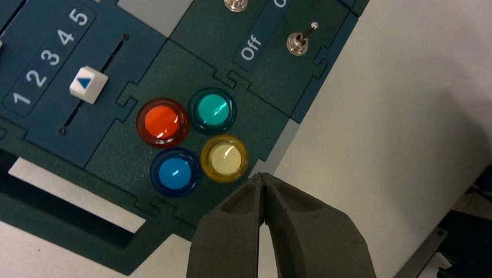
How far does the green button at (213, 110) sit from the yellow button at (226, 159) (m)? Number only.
0.034

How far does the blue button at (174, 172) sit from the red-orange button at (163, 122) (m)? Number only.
0.032

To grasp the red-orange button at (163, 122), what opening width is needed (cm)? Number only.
3.3

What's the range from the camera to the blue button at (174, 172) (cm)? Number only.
15.9

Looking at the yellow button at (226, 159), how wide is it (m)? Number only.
0.032

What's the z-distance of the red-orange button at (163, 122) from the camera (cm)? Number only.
15.7

